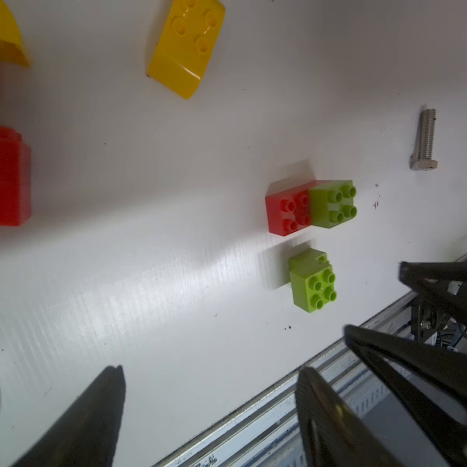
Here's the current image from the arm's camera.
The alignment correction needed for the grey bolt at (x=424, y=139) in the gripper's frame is 25cm right and 4cm up.
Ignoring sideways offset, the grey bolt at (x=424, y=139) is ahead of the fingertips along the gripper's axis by 25cm.
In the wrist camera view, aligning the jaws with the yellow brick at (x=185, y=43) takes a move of 2cm left and 11cm up.
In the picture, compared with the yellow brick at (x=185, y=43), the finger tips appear lower.
